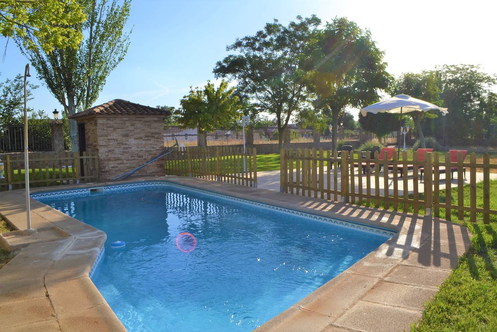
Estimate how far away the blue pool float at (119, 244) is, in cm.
623.4
